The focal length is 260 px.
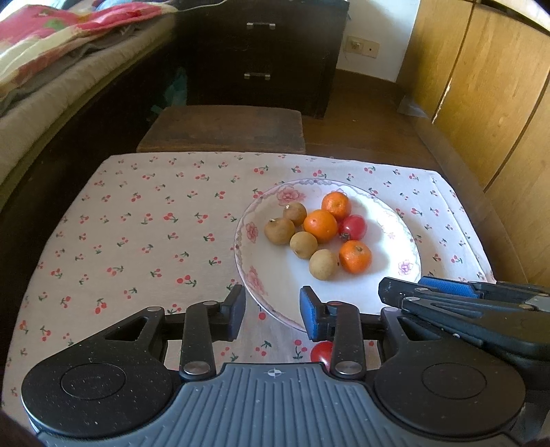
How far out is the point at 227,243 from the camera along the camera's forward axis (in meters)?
0.270

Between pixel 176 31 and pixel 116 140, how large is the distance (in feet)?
1.713

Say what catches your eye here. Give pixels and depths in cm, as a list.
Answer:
- cherry-print cloth (138, 220): 27.6 cm
- white plate (409, 248): 24.4 cm

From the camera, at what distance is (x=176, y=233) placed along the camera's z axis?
271 millimetres

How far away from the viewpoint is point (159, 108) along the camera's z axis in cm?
66.7

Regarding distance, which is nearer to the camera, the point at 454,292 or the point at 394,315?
the point at 394,315

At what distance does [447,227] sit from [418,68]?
3.474ft

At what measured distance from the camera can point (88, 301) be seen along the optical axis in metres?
0.202

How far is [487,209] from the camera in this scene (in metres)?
0.608

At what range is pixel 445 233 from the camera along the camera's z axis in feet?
0.982

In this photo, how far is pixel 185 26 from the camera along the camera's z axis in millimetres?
623

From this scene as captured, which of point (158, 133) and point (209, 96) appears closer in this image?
point (158, 133)

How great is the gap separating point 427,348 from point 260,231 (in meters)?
0.212

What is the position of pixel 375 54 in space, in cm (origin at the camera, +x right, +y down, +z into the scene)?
(52.2, -91.9, 101.5)

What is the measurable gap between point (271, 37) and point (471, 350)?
0.935m

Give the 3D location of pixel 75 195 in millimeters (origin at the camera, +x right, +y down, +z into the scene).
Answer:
(-320, -60, 321)

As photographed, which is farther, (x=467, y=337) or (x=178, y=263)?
(x=178, y=263)

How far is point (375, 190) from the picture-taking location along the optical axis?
34.3 centimetres
